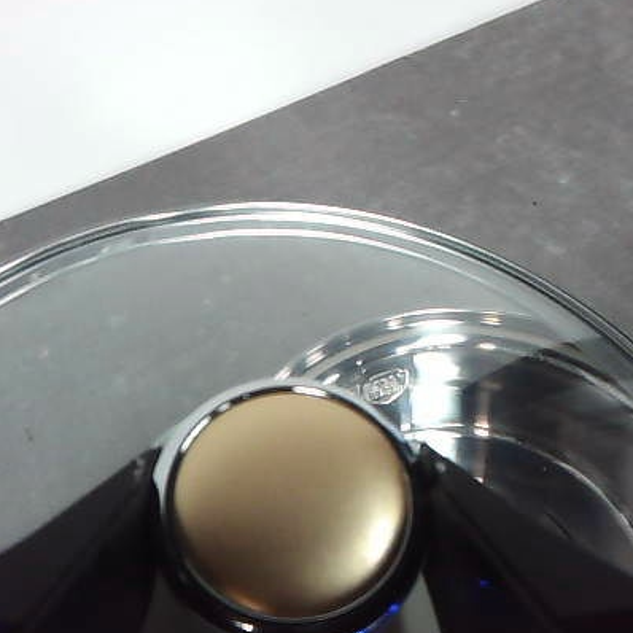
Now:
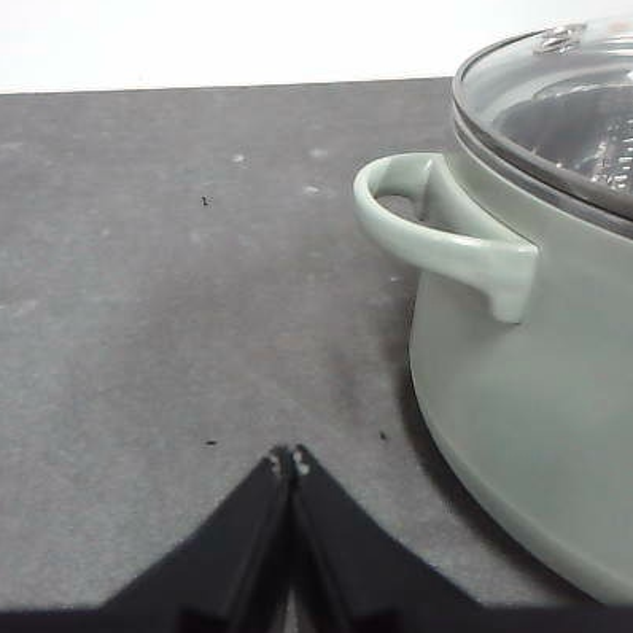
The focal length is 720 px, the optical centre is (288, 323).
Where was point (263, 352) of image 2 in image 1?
hidden
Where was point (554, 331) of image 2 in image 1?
out of view
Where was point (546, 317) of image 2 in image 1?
out of view
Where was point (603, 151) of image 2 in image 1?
hidden
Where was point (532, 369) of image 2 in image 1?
out of view
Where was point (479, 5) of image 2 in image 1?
[223, 86]
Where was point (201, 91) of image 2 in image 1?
out of view
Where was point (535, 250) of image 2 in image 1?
out of view
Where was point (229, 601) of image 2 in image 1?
on the gripper
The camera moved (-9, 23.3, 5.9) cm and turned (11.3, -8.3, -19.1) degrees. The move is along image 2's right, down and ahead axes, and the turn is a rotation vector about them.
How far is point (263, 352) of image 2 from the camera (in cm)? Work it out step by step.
In image 1: hidden, so can't triangulate
Depth by eye ~ 36.3 cm
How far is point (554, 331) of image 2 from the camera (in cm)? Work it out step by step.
In image 1: out of view, so can't triangulate
Depth by eye ~ 19.8 cm
